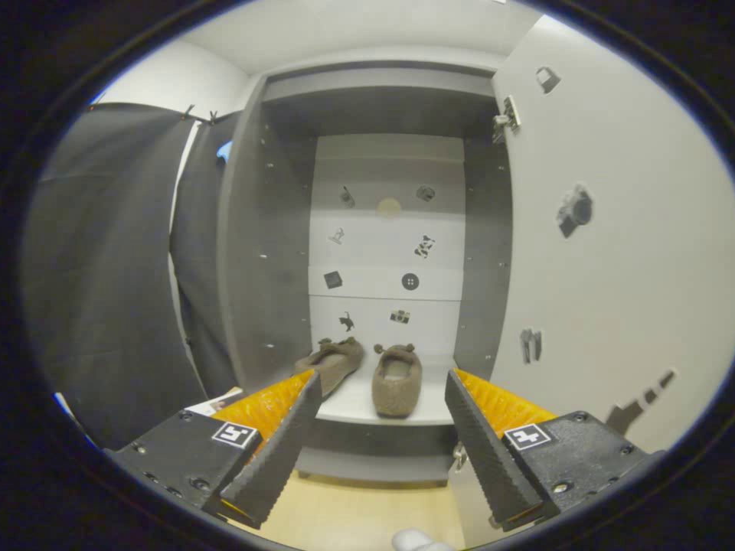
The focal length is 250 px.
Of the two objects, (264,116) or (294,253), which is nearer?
(264,116)

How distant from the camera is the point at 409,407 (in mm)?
303

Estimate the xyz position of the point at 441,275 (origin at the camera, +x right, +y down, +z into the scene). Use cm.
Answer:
(16.6, -0.1, 54.0)

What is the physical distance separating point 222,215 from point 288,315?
27.1 cm

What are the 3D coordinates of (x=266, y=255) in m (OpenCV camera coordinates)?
(-0.174, -0.038, 0.397)

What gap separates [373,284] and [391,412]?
331 millimetres

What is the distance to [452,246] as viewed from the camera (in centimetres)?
53.3

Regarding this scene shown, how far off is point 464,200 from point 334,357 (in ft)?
1.574

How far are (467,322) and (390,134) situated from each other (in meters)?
0.533

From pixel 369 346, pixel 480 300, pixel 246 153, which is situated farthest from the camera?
pixel 369 346

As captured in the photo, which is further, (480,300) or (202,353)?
(202,353)

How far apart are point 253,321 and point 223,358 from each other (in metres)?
0.666

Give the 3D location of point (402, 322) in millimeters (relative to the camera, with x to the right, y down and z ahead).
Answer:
(80, 125, 558)

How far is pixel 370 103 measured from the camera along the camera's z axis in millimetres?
334

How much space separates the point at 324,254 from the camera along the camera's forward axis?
0.570m

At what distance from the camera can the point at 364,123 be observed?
44.1 cm

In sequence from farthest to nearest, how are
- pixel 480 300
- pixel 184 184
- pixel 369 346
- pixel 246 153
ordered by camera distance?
1. pixel 184 184
2. pixel 369 346
3. pixel 480 300
4. pixel 246 153

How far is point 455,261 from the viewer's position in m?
0.534

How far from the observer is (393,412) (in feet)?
0.976

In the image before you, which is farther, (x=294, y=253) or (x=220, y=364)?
(x=220, y=364)

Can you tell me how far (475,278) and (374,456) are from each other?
0.494 meters

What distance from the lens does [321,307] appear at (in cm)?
57.9

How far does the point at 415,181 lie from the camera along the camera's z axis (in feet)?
1.741
